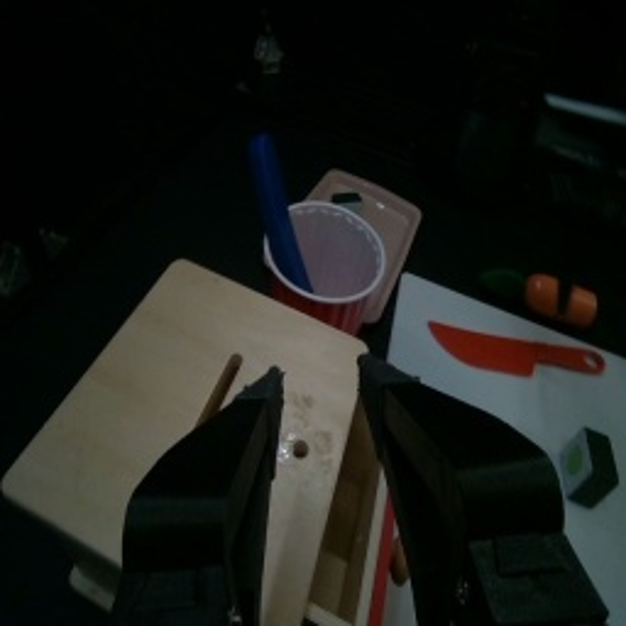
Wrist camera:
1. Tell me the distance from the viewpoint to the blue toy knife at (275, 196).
28.5 cm from the camera.
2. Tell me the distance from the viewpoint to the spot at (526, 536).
7.1 cm from the camera.
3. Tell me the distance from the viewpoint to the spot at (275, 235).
29.2 cm from the camera.
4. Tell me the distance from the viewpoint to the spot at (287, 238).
29.6 cm from the camera.
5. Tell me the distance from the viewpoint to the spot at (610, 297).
49.0 cm from the camera.
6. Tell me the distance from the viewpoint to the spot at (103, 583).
22.4 cm from the camera.
